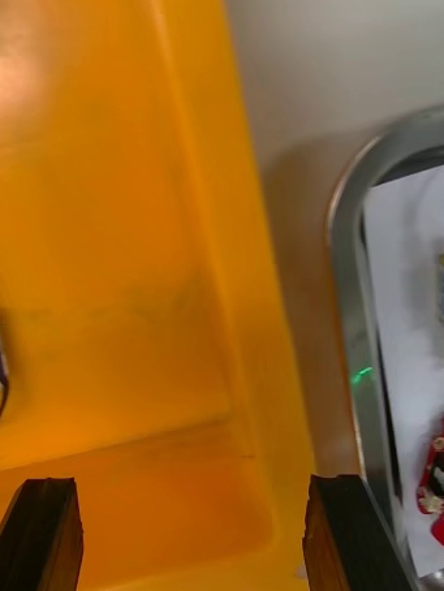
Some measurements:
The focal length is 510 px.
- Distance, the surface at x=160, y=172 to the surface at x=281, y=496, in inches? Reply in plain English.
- Roughly 5 inches in a straight line.
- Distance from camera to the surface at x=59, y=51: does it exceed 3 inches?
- yes
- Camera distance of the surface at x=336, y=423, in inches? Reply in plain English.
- I'd say 9 inches.
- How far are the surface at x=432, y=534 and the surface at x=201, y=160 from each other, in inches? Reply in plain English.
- About 9 inches, straight-line.
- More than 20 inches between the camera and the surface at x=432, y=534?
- no
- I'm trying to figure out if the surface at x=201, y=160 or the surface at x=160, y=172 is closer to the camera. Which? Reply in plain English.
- The surface at x=201, y=160 is nearer.
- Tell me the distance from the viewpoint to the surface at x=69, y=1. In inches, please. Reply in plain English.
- Somewhere near 6 inches.
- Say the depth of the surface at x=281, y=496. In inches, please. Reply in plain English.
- 7 inches or so.
